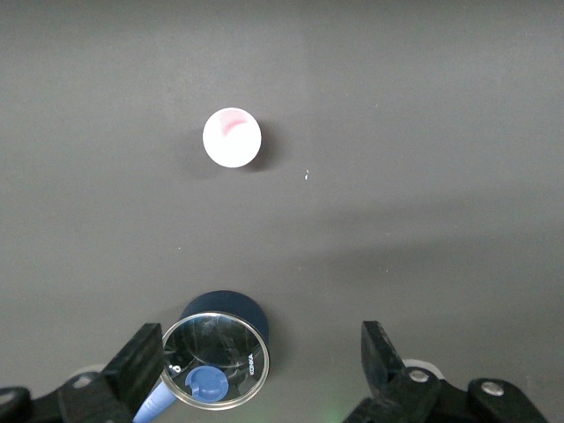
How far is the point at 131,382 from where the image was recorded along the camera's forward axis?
0.397 feet

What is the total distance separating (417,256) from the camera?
570 millimetres

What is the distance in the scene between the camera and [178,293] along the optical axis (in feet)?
1.925

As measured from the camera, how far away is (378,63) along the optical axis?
498 mm

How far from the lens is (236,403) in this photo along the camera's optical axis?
538 millimetres

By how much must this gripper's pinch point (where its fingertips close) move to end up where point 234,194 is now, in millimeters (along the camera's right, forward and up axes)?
(-70, 382, 96)

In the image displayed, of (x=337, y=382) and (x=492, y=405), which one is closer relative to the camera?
(x=492, y=405)

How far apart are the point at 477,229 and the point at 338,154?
26.3cm

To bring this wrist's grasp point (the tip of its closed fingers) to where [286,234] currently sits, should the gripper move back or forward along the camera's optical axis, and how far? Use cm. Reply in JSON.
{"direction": "forward", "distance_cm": 39.8}

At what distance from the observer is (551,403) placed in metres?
0.639

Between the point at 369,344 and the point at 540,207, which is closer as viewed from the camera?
the point at 369,344

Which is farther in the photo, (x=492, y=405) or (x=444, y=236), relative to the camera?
(x=444, y=236)

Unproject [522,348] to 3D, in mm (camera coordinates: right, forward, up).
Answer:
(429, 612, -241)

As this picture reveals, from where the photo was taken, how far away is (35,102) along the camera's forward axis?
20.13 inches

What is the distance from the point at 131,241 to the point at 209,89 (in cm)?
27.7

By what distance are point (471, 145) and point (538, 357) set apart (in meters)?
0.414

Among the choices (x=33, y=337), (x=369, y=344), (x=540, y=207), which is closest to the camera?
(x=369, y=344)

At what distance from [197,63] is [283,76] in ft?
0.416

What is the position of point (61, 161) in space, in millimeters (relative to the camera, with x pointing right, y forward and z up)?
(-352, 533, 84)

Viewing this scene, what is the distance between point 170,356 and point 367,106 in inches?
19.24

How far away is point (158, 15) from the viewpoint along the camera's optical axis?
48.3cm

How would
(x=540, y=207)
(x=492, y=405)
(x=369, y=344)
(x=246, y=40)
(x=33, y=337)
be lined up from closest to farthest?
(x=492, y=405), (x=369, y=344), (x=246, y=40), (x=540, y=207), (x=33, y=337)

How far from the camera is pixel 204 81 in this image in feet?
1.657

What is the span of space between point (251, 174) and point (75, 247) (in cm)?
32.2

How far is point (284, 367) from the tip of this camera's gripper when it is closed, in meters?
0.506

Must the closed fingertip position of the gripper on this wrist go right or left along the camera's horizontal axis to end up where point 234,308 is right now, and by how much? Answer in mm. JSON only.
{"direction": "left", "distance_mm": 69}

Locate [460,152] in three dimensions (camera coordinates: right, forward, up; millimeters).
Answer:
(273, 529, 99)
